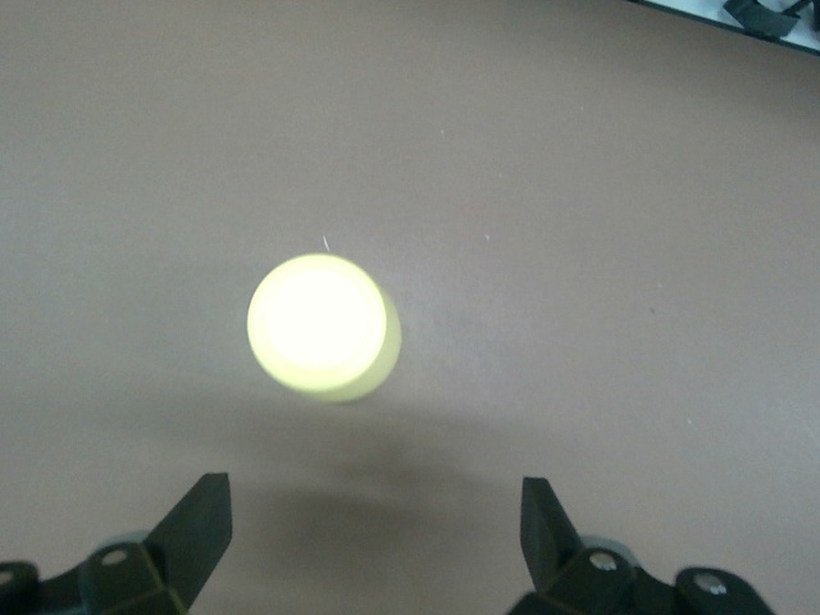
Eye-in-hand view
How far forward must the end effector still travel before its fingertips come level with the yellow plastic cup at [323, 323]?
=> 4 cm in the pointing direction.
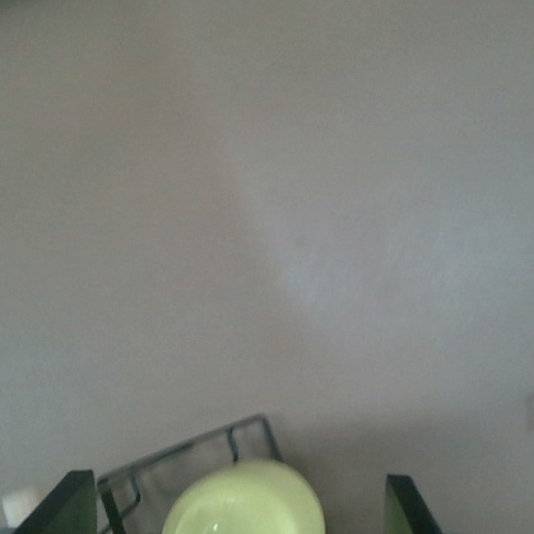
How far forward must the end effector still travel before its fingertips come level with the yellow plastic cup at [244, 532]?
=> 5 cm in the pointing direction.
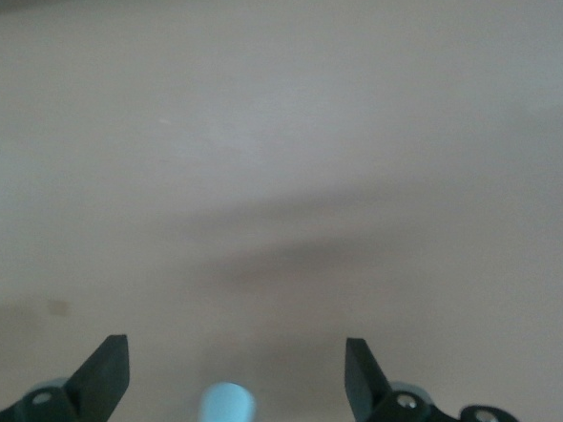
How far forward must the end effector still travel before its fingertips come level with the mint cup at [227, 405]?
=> 34 cm in the pointing direction.
